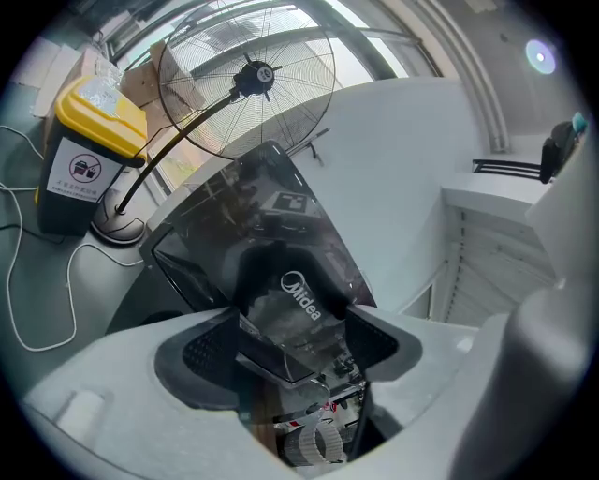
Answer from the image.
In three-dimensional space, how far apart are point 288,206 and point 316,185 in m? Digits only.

0.865

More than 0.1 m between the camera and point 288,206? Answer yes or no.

no

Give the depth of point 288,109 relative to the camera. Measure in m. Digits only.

0.681

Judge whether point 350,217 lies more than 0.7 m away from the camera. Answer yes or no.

yes

